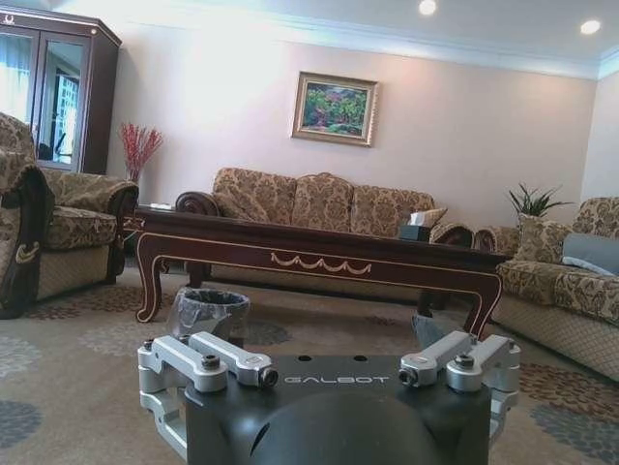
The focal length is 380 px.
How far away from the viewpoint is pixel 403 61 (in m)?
3.740

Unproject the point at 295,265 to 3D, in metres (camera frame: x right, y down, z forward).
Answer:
(-0.043, 0.138, 1.705)

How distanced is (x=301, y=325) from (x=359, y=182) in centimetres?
213.4

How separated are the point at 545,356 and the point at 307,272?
4.396 ft

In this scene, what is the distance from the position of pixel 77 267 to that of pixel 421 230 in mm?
1809

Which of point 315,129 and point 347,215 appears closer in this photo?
point 347,215

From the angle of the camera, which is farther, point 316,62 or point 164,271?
point 316,62

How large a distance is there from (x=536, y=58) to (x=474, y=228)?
6.024 feet

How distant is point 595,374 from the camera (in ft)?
5.658

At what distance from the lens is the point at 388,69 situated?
373.9 cm

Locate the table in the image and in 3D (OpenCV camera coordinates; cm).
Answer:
[319,258], at (6.6, 10.4, 170.8)

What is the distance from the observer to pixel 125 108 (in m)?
3.714

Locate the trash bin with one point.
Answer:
[206,311]

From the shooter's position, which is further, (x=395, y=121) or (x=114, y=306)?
(x=395, y=121)

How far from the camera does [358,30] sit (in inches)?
146.44

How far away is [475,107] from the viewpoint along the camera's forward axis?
3.761 m

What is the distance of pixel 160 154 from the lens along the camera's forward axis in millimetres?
3735

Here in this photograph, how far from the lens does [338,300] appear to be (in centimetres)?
277.8

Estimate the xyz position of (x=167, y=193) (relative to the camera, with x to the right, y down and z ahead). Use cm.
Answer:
(-136.1, -41.5, 375.0)
